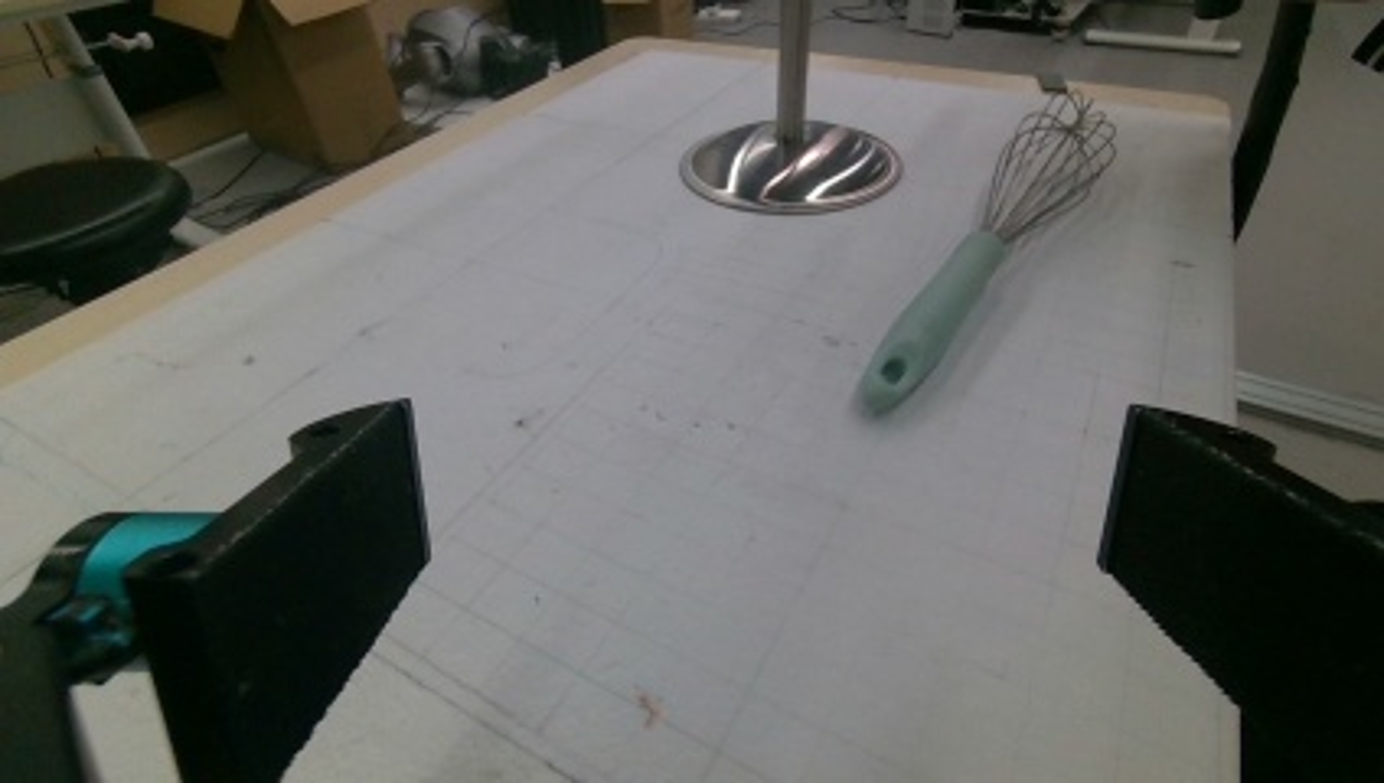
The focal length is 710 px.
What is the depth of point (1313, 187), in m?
1.716
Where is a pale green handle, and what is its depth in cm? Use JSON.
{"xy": [925, 327], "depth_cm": 30.3}
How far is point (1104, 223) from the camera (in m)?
0.410
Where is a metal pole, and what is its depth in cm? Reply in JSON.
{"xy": [794, 89], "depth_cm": 45.1}
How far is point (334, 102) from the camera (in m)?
2.009
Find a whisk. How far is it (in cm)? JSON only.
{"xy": [1059, 151], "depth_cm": 48.8}
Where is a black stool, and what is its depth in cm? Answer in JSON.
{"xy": [89, 210], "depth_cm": 97.9}
